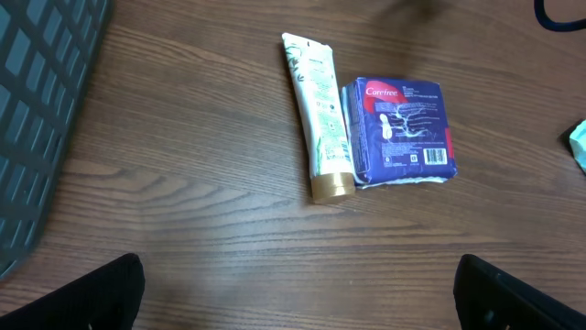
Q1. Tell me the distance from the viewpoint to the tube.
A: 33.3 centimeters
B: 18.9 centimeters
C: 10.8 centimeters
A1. A

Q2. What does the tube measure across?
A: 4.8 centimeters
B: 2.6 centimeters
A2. A

